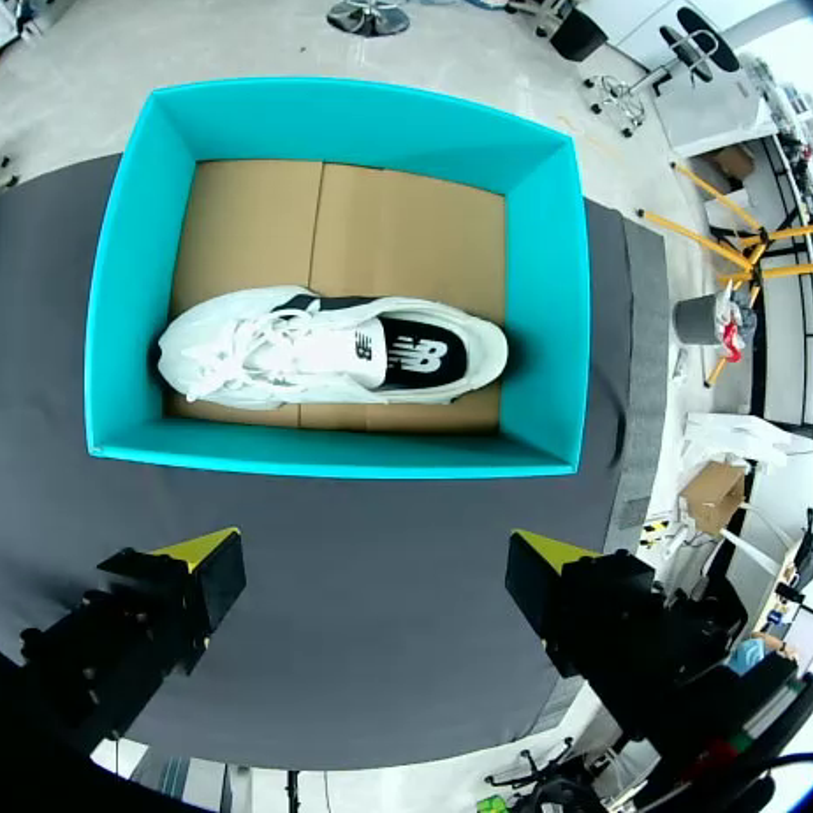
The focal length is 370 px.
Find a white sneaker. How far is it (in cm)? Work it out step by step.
Pixel: (263, 347)
Endpoints: (332, 298), (332, 402)
Apparent span = 402 - 298 = 104 px
Actual span ≈ 7.9 cm
Distance = focal length * actual span / apparent span = 370 * 7.9 / 104 = 28.1 cm
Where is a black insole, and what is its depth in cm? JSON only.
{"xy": [426, 356], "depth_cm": 31.8}
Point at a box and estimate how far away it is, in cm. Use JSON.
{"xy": [368, 125], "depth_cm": 26.3}
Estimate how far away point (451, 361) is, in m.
0.320
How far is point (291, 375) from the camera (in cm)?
26.9
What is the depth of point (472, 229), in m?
0.364
